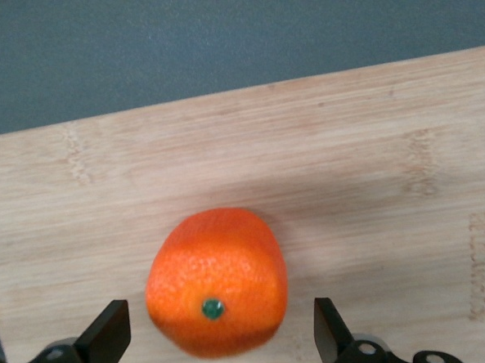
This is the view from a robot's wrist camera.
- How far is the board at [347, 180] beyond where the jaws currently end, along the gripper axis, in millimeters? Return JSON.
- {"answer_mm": 12}
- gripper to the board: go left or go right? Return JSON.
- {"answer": "right"}
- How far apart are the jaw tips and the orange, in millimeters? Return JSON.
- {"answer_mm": 46}
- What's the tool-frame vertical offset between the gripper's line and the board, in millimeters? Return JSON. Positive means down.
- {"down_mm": -72}
